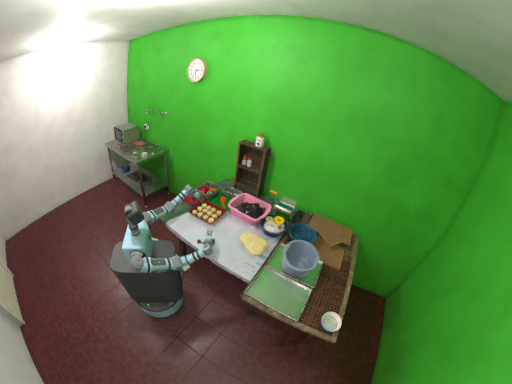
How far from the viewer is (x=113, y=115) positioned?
277.6cm

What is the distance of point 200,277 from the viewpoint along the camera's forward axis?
2.00m

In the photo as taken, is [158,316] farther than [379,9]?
Yes

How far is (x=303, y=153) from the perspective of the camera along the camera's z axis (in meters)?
1.81

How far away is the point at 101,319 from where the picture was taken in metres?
1.25

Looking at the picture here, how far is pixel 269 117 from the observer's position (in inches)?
71.46

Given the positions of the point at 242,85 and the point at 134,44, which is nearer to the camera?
the point at 242,85

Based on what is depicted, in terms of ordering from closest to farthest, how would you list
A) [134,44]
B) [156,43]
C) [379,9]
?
[379,9] → [156,43] → [134,44]

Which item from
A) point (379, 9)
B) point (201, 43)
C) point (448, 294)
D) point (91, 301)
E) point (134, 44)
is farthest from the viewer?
point (134, 44)

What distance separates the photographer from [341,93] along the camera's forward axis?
1.39m

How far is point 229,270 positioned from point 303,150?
1241 mm

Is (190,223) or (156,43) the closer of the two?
(190,223)

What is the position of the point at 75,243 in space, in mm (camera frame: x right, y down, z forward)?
(-2512, 717, 1853)

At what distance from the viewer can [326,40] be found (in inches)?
48.42

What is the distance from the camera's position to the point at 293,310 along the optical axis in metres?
1.12

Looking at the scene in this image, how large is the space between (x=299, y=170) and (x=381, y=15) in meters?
1.56

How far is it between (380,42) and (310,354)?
2821mm

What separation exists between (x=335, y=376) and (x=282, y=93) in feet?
9.02

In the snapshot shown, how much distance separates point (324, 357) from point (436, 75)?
2693mm

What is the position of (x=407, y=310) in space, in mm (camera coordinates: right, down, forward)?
(1567, 1226, 1342)

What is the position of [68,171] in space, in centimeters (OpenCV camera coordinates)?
(-327.5, -35.8, 231.4)

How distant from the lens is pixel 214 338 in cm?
145.1

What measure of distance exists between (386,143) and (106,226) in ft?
11.56
